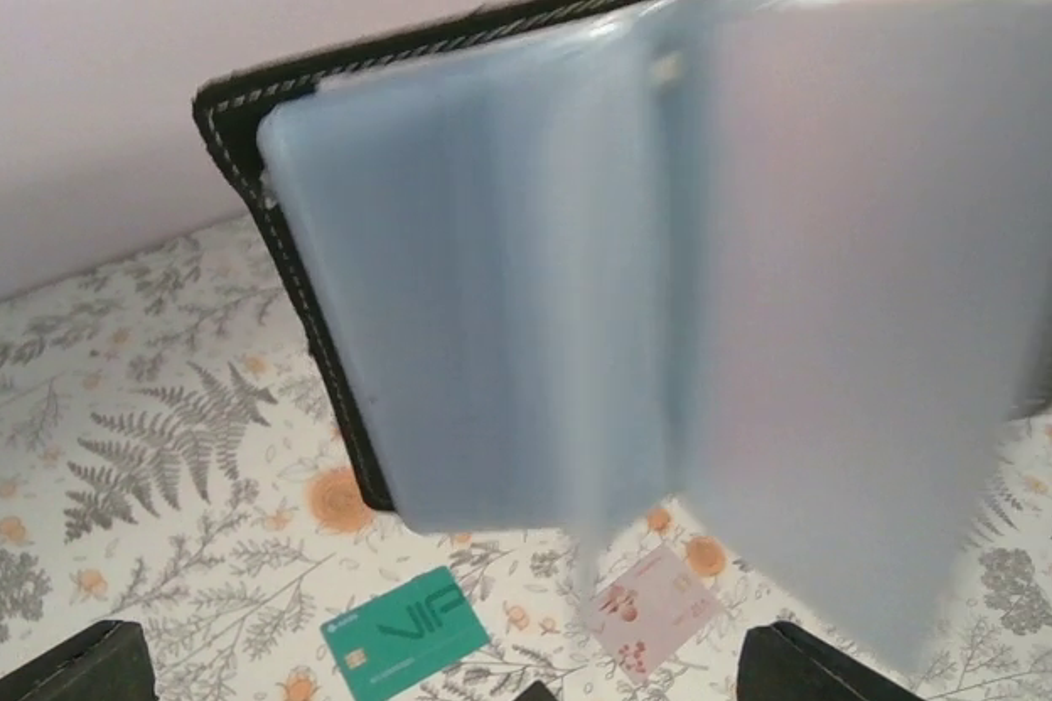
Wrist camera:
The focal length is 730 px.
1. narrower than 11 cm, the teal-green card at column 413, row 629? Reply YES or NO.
YES
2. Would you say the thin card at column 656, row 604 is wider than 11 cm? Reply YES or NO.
NO
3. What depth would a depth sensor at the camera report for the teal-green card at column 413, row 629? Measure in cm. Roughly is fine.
I'd say 42 cm.
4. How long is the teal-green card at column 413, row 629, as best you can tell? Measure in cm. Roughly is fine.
Looks like 8 cm.
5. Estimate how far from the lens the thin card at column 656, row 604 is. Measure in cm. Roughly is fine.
The camera is 46 cm from the thin card at column 656, row 604.
